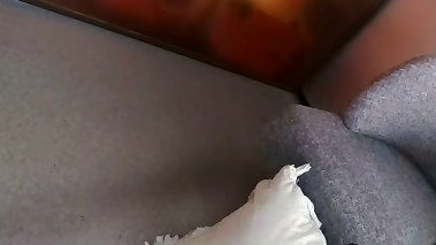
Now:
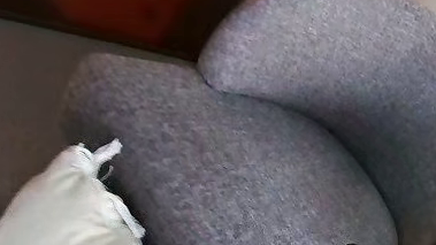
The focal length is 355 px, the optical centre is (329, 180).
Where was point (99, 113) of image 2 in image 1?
[296, 145]
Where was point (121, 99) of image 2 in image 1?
[310, 137]
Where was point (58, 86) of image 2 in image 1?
[214, 109]
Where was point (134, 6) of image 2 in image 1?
[266, 50]
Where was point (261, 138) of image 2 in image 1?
[381, 169]
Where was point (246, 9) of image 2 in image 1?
[385, 78]
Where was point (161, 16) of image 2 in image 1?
[282, 58]
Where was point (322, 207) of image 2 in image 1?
[420, 225]
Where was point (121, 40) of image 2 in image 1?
[250, 74]
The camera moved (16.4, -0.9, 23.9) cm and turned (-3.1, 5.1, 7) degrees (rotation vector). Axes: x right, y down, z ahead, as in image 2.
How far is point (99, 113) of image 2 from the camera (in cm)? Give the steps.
Same point in image 1: (296, 145)
Lens distortion: small
With the camera's turn undone = (296, 145) rotated by (3.1, -5.1, -7) degrees = (258, 131)
Parallax in x = 258 - 99 = 159 px
Pixels from centre = 258 - 329 = -71 px
Depth = (focal length * move right - pixels from centre * move ahead) / parallax = (355 * 16.4 - (-71) * 23.9) / 159 = (5822 - (-1696.9)) / 159 = 7518.9 / 159 = 47.3 cm
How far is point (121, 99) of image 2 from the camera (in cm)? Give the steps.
Same point in image 1: (310, 137)
Lens distortion: small
With the camera's turn undone = (310, 137) rotated by (3.1, -5.1, -7) degrees = (271, 122)
Parallax in x = 271 - 121 = 150 px
Pixels from centre = 271 - 329 = -58 px
Depth = (focal length * move right - pixels from centre * move ahead) / parallax = (355 * 16.4 - (-58) * 23.9) / 150 = (5822 - (-1386.2)) / 150 = 7208.2 / 150 = 48.1 cm
